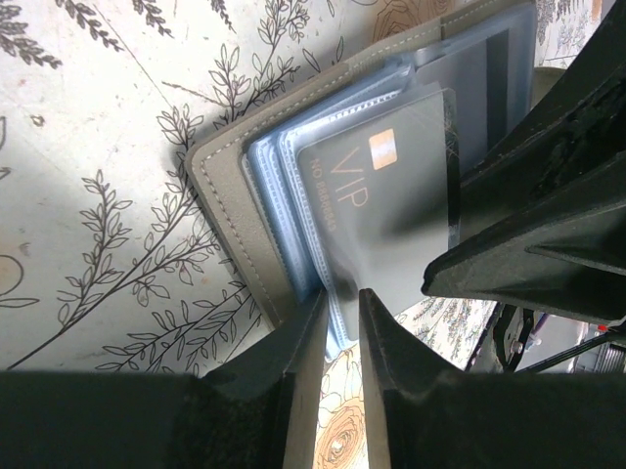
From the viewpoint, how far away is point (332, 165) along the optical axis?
0.403 ft

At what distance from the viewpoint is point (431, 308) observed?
239mm

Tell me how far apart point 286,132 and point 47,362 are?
7.6 centimetres

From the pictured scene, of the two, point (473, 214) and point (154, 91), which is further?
point (473, 214)

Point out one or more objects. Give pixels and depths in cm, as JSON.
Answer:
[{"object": "dark credit card", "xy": [371, 196], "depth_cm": 13.4}, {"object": "card holder", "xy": [235, 225], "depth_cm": 11.8}]

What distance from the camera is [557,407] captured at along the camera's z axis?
3.0cm

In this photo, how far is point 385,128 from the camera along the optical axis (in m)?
0.126

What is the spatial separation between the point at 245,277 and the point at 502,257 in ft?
0.265

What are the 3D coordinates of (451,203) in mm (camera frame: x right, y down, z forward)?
(51, -11, 151)

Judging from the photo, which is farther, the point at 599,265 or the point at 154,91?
the point at 599,265

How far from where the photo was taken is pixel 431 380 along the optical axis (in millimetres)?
68

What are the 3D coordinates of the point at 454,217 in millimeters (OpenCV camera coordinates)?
(53, -6, 155)

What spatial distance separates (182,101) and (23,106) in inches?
1.28

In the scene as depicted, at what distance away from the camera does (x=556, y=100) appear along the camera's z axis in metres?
0.145

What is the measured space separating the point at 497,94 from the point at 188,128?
4.86 inches

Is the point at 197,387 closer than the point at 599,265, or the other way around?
the point at 197,387

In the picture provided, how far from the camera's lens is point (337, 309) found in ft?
0.484

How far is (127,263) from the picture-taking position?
0.339ft
